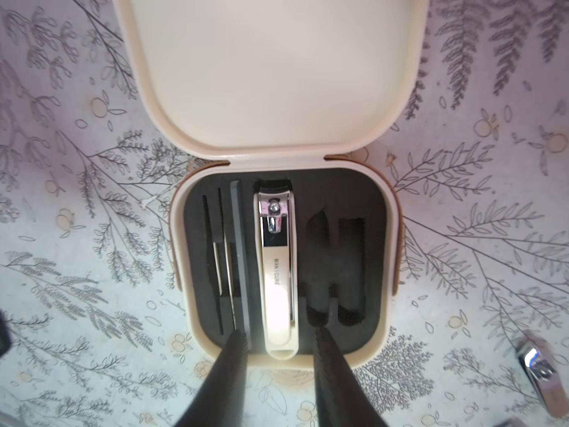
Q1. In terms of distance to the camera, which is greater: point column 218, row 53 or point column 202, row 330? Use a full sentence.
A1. Checking point column 218, row 53 against point column 202, row 330, the farther from the camera turns out to be point column 202, row 330.

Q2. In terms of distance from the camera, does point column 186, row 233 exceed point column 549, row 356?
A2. nope

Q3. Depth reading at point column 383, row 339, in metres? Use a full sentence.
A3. Judging by eye, point column 383, row 339 is 0.133 m from the camera.

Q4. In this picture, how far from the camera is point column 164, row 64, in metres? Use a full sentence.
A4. The distance between the lens and point column 164, row 64 is 0.088 m.

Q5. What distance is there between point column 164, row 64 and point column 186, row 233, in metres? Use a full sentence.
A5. The segment joining point column 164, row 64 and point column 186, row 233 has a length of 0.071 m.

